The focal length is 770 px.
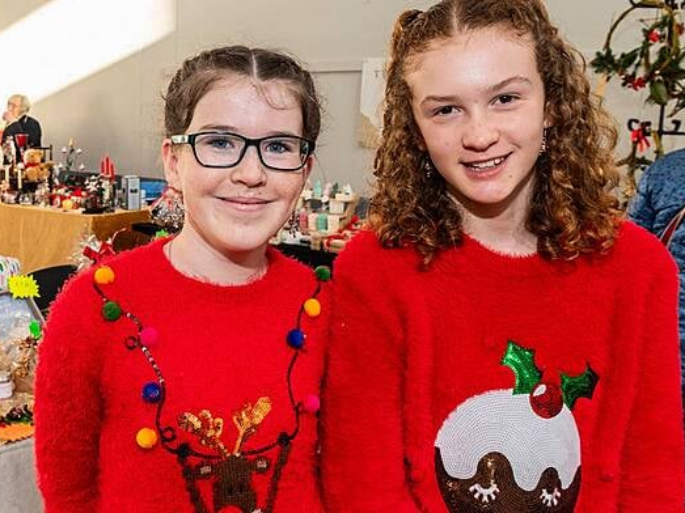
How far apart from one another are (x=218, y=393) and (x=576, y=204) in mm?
628

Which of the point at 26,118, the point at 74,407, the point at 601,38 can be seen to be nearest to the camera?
the point at 74,407

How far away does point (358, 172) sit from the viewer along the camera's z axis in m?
5.43

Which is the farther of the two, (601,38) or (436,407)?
(601,38)

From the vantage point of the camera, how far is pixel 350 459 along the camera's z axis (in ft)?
3.85

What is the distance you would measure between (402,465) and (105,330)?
0.49 meters

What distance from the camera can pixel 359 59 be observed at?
5.36 meters

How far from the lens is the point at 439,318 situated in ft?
3.86

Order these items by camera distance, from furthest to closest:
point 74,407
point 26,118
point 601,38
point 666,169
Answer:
point 26,118, point 601,38, point 666,169, point 74,407

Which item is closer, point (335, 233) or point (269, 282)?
point (269, 282)

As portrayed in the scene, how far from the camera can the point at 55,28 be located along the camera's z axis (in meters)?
7.71

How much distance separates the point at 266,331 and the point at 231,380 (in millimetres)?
95

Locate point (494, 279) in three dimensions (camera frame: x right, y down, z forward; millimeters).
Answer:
(231, 35, 1197)

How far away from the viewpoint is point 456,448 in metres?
1.16

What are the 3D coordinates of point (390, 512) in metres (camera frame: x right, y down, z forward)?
(0.07, 0.38, 1.15)

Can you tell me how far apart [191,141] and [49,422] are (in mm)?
464

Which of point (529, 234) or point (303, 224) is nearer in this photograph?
point (529, 234)

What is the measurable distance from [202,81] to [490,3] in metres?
0.44

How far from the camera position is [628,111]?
415cm

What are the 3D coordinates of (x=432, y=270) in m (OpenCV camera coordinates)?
(0.14, 0.02, 1.20)

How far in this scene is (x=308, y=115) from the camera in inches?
47.3

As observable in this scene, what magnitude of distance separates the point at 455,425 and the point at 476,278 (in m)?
0.23

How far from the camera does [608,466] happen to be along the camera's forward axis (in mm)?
1165
